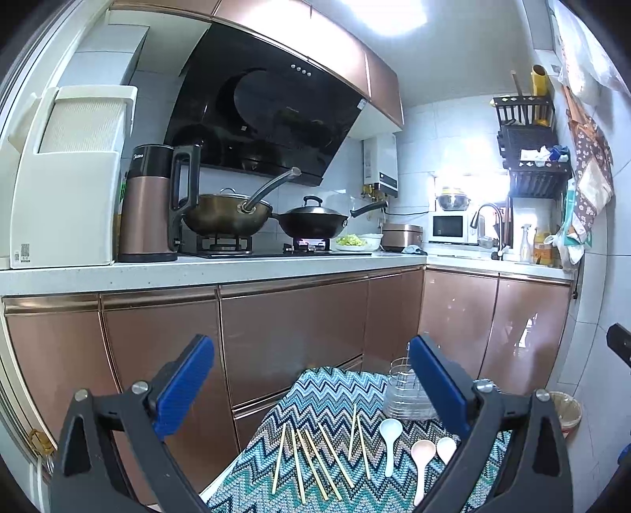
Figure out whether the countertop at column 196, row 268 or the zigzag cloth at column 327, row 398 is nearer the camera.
The countertop is closer.

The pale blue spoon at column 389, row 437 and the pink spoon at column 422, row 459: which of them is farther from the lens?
Farther: the pale blue spoon

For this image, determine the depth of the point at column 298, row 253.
That's 86.5 cm.

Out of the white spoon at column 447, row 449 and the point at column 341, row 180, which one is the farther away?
The point at column 341, row 180, by depth.

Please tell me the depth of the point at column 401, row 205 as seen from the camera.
I'd estimate 191.6 cm.

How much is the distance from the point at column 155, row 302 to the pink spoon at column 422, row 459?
It comes to 58.3 cm.

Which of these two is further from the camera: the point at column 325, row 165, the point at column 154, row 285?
Looks like the point at column 325, row 165.

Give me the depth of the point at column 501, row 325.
About 95.0 cm.

